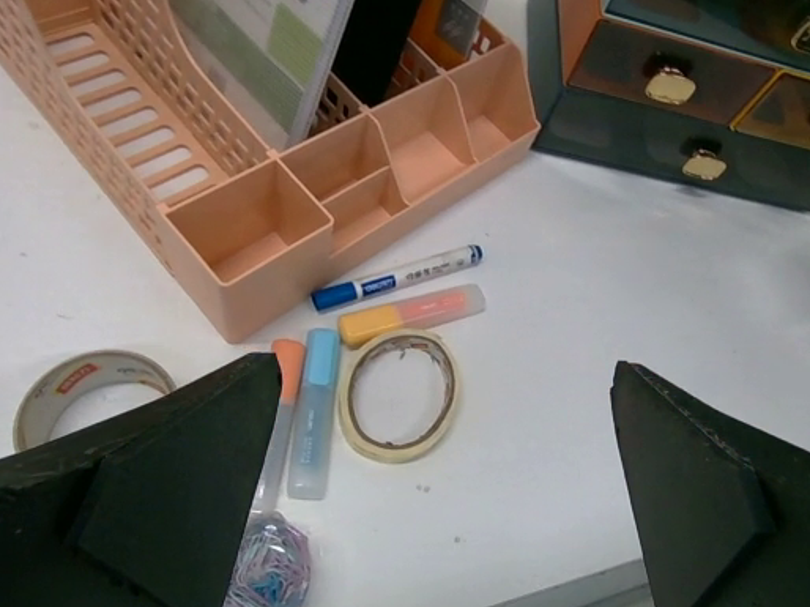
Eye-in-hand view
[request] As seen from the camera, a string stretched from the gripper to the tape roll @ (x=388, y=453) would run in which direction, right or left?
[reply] left
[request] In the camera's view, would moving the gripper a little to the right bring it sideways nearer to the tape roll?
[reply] no
